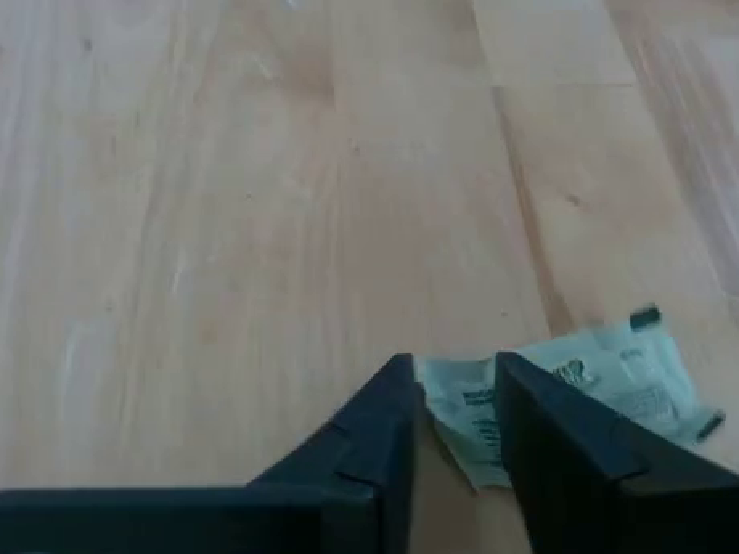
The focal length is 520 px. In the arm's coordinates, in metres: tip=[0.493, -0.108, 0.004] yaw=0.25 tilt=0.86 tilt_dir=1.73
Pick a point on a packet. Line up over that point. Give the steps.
Packet: pixel (465, 421)
Spot straight below the gripper: (447, 374)
Error right in the image ≈ 0.004 m
Error up in the image ≈ -0.010 m
Image right, in the arm's axes = (cos(yaw), sin(yaw)) = (cos(0.25), sin(0.25)) = (0.969, 0.247)
Image up, in the arm's axes = (-sin(yaw), cos(yaw)) = (-0.247, 0.969)
Move = error right * image right + error up * image up = 0.004 * (0.969, 0.247) + (-0.010) * (-0.247, 0.969) = (0.006, -0.009) m
Goal = tip + move = (0.493, -0.108) + (0.006, -0.009) = (0.499, -0.117) m
Distance to move = sqrt(0.006^2 + (-0.009)^2) = 0.011 m
Lined up before the move (within 0.02 m)? 0.011 < 0.02, so yes
